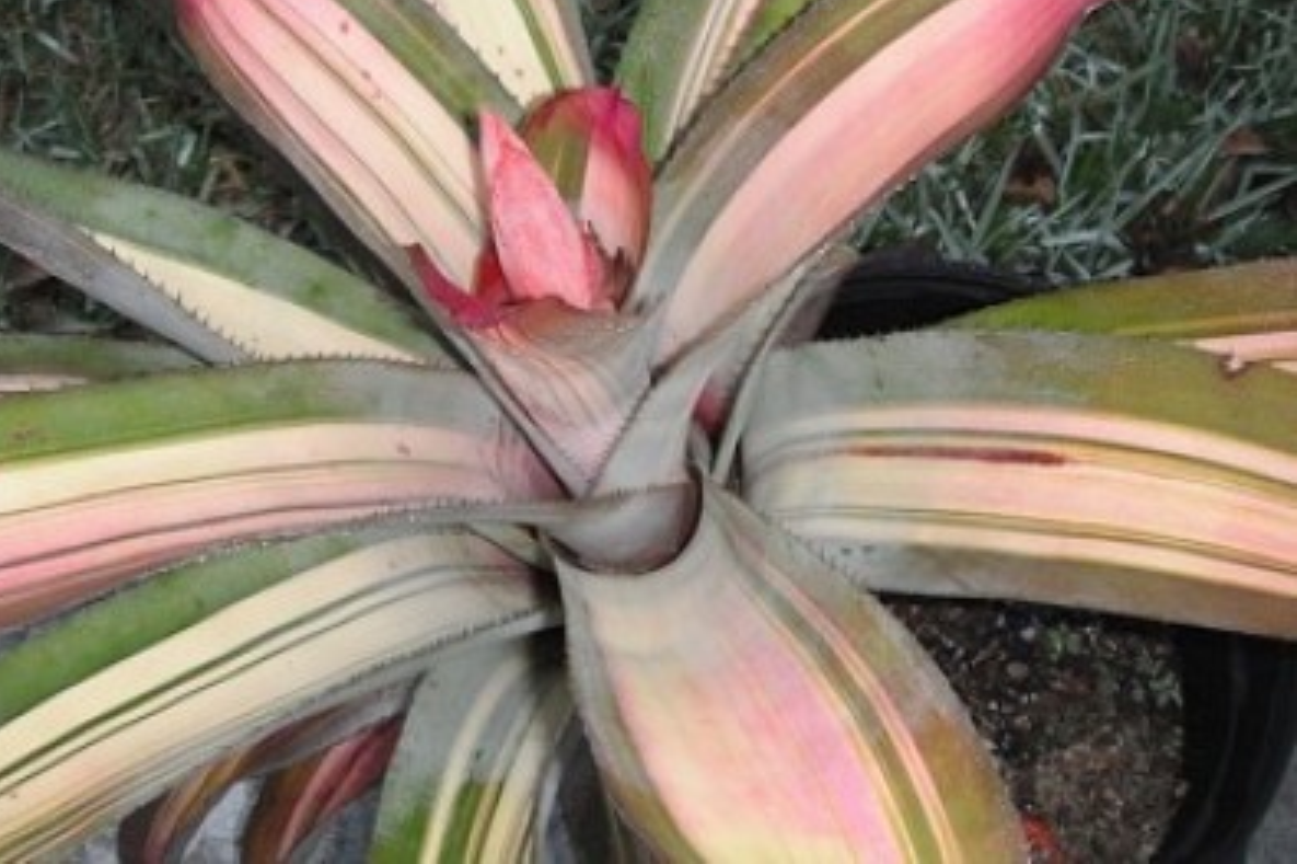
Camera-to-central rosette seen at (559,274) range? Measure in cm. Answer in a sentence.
From the lens, the central rosette seen at (559,274) is about 100.1 cm away.
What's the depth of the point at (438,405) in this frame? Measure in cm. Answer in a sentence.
The point at (438,405) lies at roughly 110.5 cm from the camera.
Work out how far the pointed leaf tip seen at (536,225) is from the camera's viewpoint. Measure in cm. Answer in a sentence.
Relative to the camera, the pointed leaf tip seen at (536,225) sits at a depth of 98.8 cm.
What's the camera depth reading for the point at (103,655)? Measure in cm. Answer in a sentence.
From the lens, the point at (103,655) is about 110.1 cm away.
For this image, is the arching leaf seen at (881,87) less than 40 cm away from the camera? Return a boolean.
False
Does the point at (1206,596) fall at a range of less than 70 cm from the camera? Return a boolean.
False
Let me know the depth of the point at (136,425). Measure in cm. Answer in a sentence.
The point at (136,425) lies at roughly 102.0 cm from the camera.
